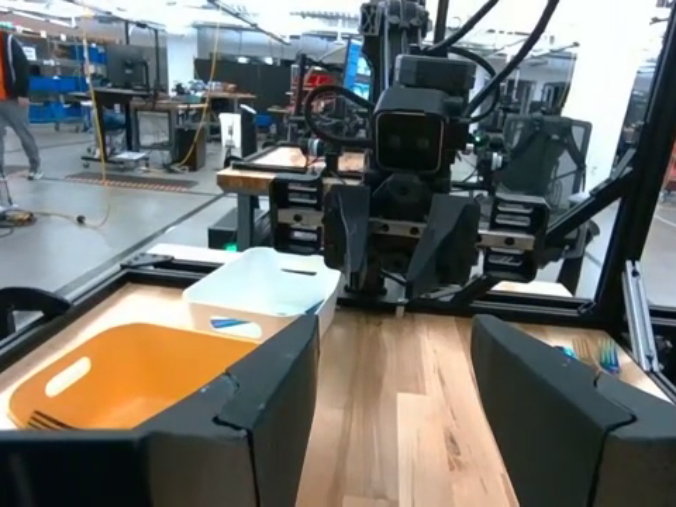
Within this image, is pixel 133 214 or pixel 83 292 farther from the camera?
pixel 133 214

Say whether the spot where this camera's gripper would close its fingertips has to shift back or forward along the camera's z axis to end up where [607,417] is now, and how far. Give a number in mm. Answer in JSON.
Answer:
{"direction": "back", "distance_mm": 50}

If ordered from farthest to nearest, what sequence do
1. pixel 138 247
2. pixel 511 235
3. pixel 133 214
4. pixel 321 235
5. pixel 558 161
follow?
pixel 133 214 → pixel 138 247 → pixel 558 161 → pixel 321 235 → pixel 511 235

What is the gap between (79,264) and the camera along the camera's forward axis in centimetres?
300.5

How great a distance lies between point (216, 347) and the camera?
42.4 centimetres

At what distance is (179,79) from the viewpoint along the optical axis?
204.03 inches

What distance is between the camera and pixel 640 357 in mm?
573

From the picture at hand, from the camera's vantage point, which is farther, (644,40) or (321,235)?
(644,40)

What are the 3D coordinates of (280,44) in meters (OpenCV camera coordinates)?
(-0.604, -2.237, 4.915)

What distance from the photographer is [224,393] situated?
67mm

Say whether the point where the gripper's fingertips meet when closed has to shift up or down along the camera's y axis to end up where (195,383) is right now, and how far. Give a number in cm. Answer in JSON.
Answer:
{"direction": "down", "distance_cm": 10.4}

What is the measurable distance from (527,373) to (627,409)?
0.058 ft

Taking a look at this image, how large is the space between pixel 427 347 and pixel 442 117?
371 mm

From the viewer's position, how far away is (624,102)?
368.6 centimetres

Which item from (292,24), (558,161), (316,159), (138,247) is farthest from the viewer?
(292,24)

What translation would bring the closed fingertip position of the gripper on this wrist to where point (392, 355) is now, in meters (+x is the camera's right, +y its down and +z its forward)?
(0.053, 0.107, 0.455)

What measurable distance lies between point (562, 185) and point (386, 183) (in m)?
2.487

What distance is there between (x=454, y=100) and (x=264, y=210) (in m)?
1.758

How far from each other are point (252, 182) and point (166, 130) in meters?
4.288

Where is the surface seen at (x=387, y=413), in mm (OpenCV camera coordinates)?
(51, 161, 457)

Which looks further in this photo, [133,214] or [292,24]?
[292,24]

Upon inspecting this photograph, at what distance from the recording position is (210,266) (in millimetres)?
762

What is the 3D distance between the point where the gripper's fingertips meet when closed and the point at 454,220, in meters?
0.176

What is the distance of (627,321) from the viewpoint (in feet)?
2.070

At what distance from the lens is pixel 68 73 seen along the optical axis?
508.5cm

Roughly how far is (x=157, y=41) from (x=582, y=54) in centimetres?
422.3

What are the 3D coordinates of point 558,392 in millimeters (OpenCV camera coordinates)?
(34, 21, 68)
